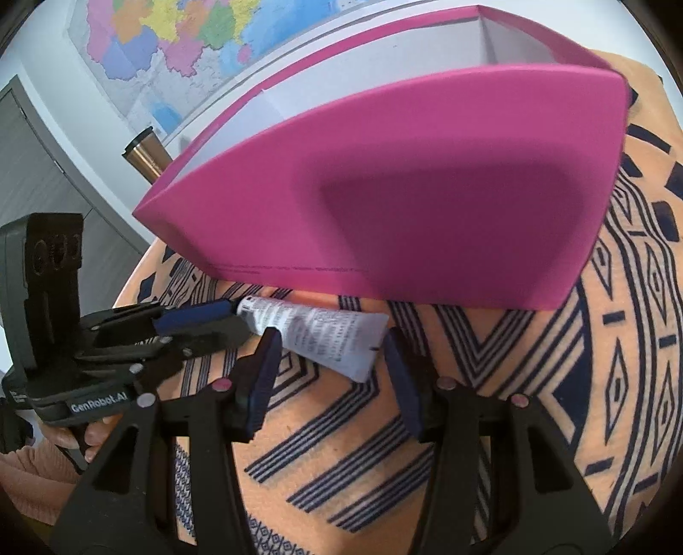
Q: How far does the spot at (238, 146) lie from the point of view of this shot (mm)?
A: About 75 millimetres from the camera.
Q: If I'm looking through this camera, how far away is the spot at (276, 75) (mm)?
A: Around 263 millimetres.
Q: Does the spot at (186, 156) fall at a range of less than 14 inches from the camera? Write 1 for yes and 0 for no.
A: 1
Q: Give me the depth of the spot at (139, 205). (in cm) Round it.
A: The spot at (139, 205) sits about 18 centimetres away.
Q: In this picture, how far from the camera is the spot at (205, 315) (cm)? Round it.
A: Close to 16 centimetres.
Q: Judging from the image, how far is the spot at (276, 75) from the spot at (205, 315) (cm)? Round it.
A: Just about 29 centimetres.
